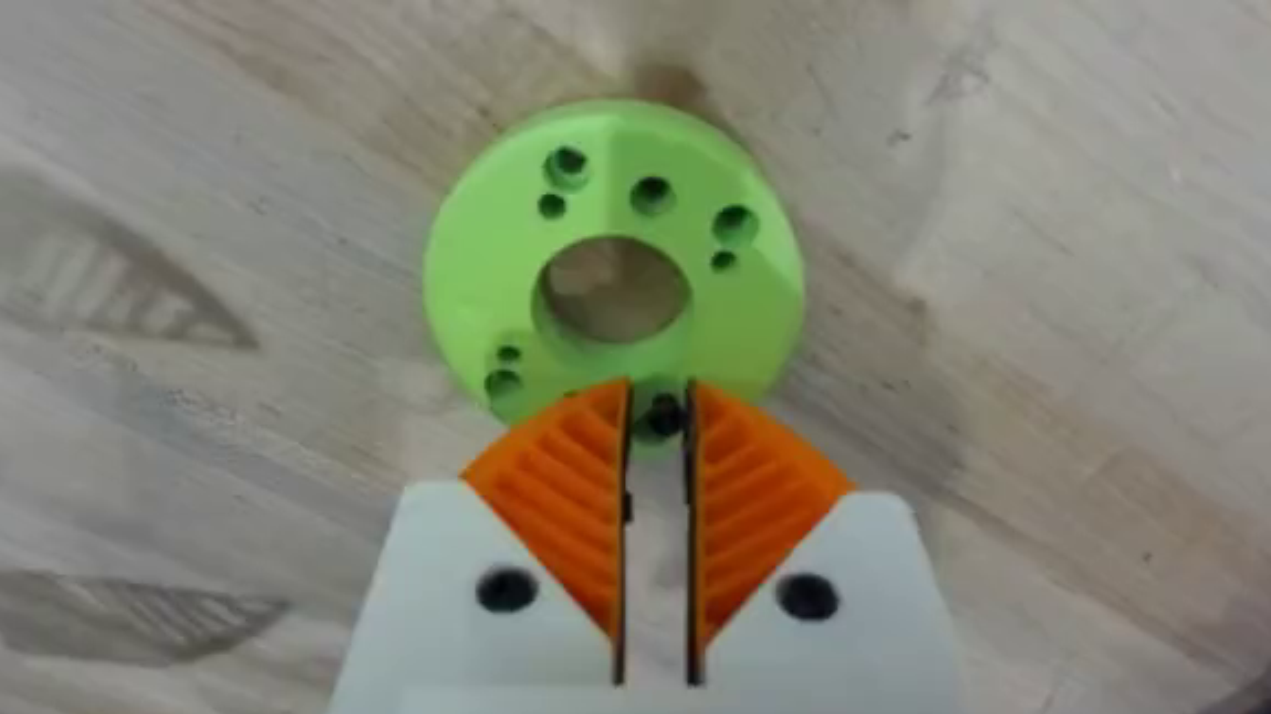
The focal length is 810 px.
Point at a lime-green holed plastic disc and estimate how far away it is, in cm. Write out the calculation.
Position in the image: (613, 169)
Endpoints: (443, 349), (777, 197)
Span in the image = √((777 - 443)² + (349 - 197)²) = 367 px
Real span ≈ 8.8 cm
Distance from the camera = focal length · real span / span in the image = 810 · 8.8 / 367 = 19.4 cm
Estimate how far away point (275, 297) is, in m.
0.210
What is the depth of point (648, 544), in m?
0.253
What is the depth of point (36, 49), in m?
0.178
